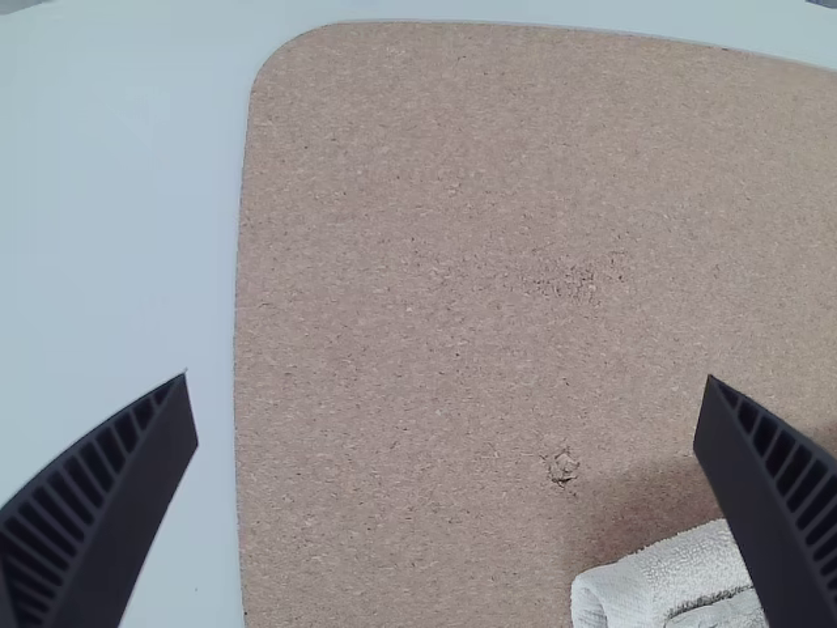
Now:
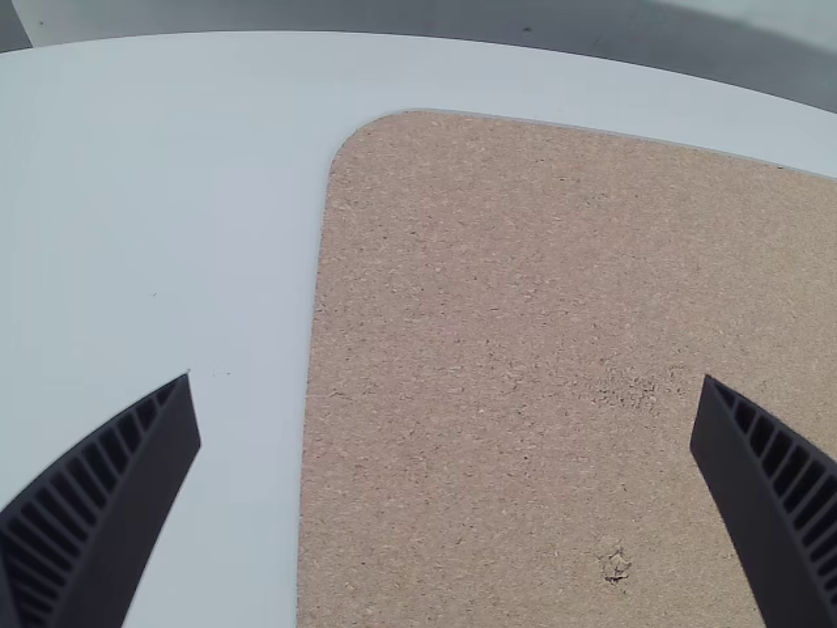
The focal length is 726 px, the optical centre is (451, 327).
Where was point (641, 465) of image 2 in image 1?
[583, 357]
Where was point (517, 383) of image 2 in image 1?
[444, 279]
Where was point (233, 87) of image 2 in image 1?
[161, 26]
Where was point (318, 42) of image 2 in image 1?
out of view
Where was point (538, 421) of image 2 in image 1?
[468, 317]
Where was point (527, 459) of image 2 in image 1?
[459, 356]
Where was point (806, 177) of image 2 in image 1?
[755, 58]
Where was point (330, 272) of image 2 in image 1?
[253, 186]
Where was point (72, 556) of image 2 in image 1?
on the gripper
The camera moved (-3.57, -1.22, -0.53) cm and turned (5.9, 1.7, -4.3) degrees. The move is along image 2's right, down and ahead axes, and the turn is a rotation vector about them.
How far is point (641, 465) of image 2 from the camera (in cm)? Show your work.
Match in image 1: (583, 357)
Lens distortion: too large to triangulate
Estimated depth: about 27.4 cm
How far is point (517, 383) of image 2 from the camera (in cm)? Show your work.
Match in image 1: (444, 279)
Lens distortion: small
Without the rotation = (444, 279) rotated by (-5.9, -1.7, 4.3) degrees = (423, 353)
Shift in x = 423 - 517 = -94 px
Pixels from centre = 423 - 451 = -28 px
Depth = (focal length * move right - pixels from centre * move ahead) / shift = (726 * (-3.57) - (-28) * (-0.53)) / (-94) = (-2591.82 - 14.84) / (-94) = -2606.66 / (-94) = 27.7 cm
